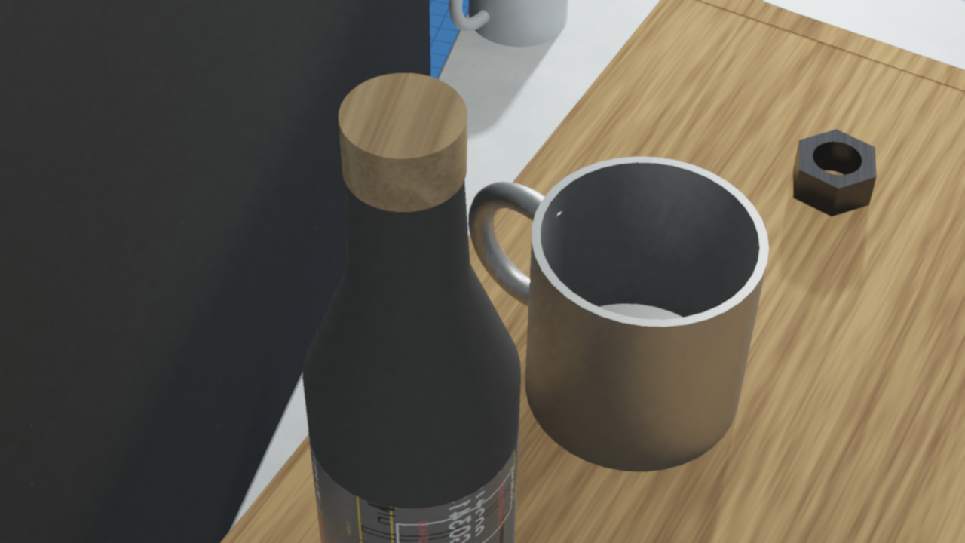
Quick one: the point at (508, 7) nearer the lens than the point at (750, 200)? Write 1 for yes and 0 for no.
Answer: 0
Is the nut at (837, 159) less than 20 inches away from where the picture was taken? Write 1 for yes and 0 for no.
Answer: 0
Are the camera and the bottle at (411, 339) separated by more than 30 inches? Write 1 for yes and 0 for no.
Answer: 0
What's the 3D distance the nut at (837, 159) to the bottle at (411, 339)?
Answer: roughly 13.4 inches
Q: distance between the point at (929, 121) and the mug at (637, 268)?
Answer: Around 7.2 inches, point to point.
Has the point at (460, 399) got more than 7.9 inches of space between it and the camera? Write 1 for yes and 0 for no.
Answer: 1
How far back from the lens is the mug at (637, 268)?
Answer: Roughly 24.7 inches from the viewpoint.
Depth of the point at (526, 23) minus depth of the point at (729, 494)?
Answer: Depth difference is 25.0 inches.
